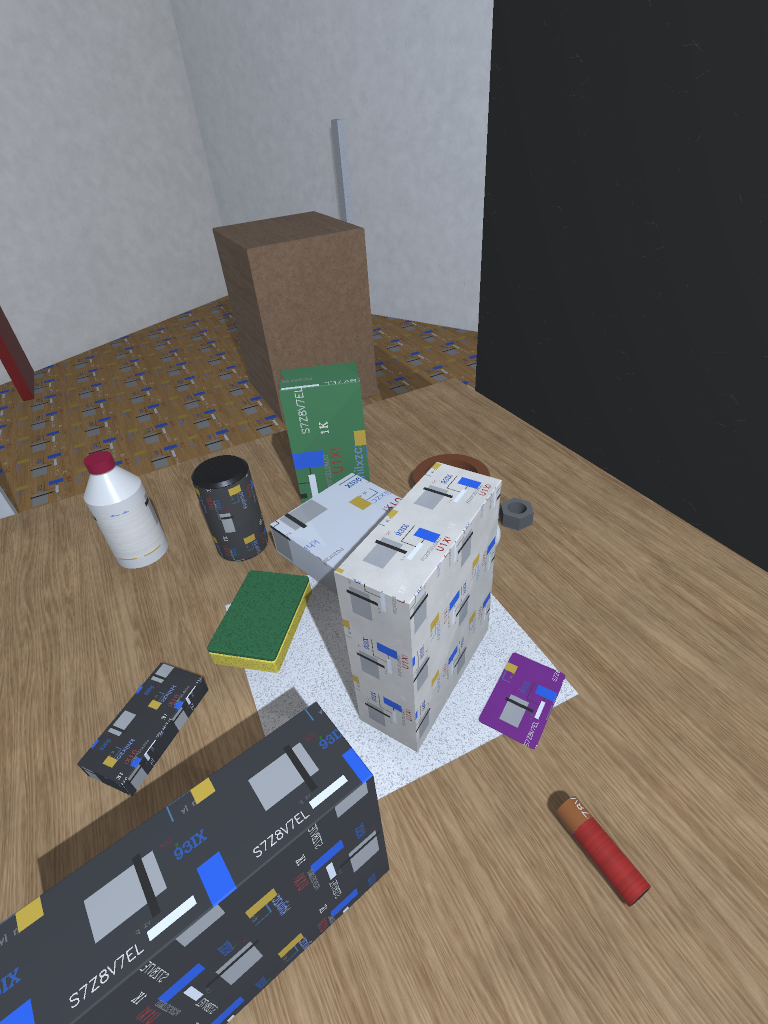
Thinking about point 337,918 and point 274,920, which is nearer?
point 274,920

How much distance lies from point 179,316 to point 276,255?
6.540 ft

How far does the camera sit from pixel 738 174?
0.536 meters

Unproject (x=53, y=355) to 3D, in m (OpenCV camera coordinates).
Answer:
(-1.943, -0.920, 3.084)

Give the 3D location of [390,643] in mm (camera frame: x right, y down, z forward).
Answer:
(5, 94, 376)

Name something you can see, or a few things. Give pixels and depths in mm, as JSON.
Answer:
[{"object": "box", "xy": [144, 728], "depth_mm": 470}]

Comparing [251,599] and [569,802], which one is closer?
[569,802]

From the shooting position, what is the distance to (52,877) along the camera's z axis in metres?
0.404

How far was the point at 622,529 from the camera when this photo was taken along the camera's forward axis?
66.4cm

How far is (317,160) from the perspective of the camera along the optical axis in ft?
9.940

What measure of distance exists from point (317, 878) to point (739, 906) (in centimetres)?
29.4

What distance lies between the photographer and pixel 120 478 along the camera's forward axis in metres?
0.611

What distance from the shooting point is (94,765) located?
1.464 feet

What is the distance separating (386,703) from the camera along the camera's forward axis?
0.436 m

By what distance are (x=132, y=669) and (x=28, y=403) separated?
2.758m

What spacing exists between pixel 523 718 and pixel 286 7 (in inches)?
140.24

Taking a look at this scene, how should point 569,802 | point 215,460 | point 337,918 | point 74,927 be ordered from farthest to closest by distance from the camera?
point 215,460, point 569,802, point 337,918, point 74,927

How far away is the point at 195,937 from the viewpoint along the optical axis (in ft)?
0.833
